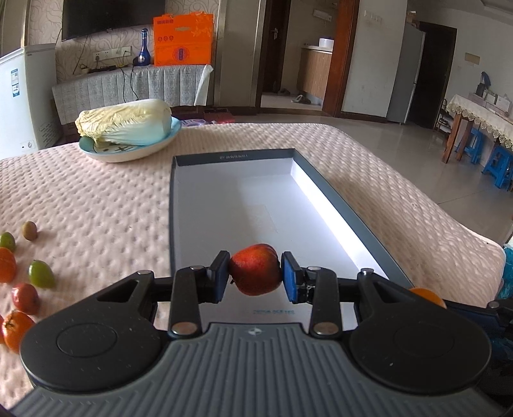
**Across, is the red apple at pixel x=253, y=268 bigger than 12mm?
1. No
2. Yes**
2

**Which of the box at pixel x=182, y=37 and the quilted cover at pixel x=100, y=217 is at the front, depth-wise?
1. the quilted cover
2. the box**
1

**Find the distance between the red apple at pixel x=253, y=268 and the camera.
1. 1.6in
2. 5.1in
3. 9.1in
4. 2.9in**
2

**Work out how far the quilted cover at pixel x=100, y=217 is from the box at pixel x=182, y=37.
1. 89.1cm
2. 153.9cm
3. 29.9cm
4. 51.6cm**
2

